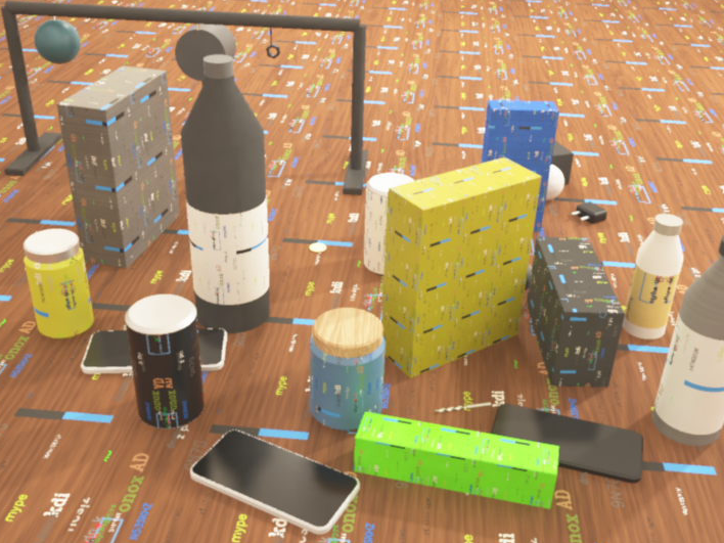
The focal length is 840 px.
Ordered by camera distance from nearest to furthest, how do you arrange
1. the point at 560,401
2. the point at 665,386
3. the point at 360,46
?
the point at 665,386, the point at 560,401, the point at 360,46

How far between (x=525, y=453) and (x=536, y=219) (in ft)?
1.728

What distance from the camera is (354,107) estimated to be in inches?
51.74

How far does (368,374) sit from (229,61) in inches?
13.62

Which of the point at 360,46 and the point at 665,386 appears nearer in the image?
the point at 665,386

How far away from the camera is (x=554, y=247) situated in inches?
38.57

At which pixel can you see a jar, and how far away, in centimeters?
[58, 283], 92.1 centimeters

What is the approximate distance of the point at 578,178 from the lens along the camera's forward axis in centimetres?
139.4

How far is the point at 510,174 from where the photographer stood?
0.891m

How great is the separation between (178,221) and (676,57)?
1.395m

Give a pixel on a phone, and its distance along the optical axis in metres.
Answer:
[576, 441], 0.824 metres

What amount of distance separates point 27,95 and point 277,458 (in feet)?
2.779

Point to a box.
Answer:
[121,164]

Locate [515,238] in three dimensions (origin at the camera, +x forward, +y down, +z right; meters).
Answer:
(0.912, -0.036, 0.168)

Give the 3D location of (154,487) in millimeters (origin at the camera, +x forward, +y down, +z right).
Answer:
(769, 197, -189)

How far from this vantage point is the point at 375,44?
2050mm

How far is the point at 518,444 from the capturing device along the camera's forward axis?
2.516 ft

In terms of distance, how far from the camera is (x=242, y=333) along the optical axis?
0.982 m

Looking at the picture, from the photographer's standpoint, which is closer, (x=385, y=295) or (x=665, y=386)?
(x=665, y=386)

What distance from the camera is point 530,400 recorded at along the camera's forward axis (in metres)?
0.890
